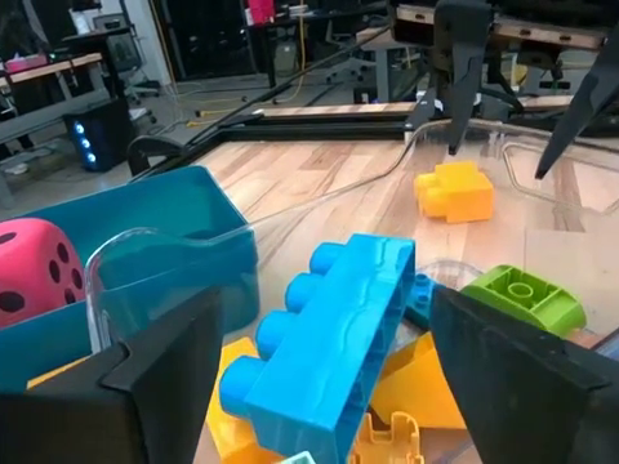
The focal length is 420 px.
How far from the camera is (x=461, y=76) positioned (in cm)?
23.3

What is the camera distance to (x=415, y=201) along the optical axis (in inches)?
16.69

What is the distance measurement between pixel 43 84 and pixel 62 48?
342mm

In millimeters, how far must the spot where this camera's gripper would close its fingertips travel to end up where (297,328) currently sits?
87

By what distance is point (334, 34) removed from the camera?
4.419 metres

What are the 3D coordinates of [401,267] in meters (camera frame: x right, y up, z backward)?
(0.049, -0.019, -0.223)

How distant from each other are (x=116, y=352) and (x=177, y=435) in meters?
0.019

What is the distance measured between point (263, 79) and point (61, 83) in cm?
255.0

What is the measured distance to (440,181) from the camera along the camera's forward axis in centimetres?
38.3

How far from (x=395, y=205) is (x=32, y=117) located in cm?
378.8

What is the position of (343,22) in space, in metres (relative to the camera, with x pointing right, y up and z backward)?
(0.344, 2.127, -4.261)

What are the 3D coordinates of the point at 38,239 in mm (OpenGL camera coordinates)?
(-191, -5, -285)

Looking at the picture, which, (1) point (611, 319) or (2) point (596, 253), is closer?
(1) point (611, 319)

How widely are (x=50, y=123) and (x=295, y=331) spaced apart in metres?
3.986

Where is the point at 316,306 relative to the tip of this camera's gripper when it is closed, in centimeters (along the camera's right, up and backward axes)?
(-0.3, -1.6, -9.4)

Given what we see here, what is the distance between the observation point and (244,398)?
167mm

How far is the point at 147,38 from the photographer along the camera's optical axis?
5.249 meters

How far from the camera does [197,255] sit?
25.0 centimetres

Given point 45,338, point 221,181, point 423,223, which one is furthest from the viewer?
point 221,181

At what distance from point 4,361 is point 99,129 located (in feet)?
12.069

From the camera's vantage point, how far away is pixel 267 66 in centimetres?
495.3

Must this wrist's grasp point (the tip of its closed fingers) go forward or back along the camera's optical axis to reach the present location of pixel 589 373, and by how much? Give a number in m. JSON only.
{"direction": "back", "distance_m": 0.046}

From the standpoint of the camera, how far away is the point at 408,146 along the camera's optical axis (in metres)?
0.544

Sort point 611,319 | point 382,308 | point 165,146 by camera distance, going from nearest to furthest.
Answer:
1. point 382,308
2. point 611,319
3. point 165,146

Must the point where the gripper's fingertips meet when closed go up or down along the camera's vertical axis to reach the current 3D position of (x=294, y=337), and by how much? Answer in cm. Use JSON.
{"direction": "down", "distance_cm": 2.7}

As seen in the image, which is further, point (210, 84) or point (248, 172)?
point (210, 84)
